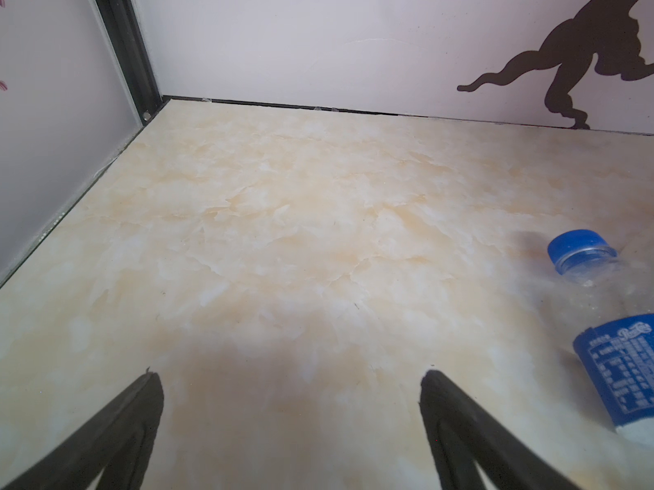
> Would the gripper still be short of the blue-capped bottle after advancing 170 mm in the direction it points? True or false?
False
> How far must I translate sideways so my jaws align with the blue-capped bottle?
235 mm right
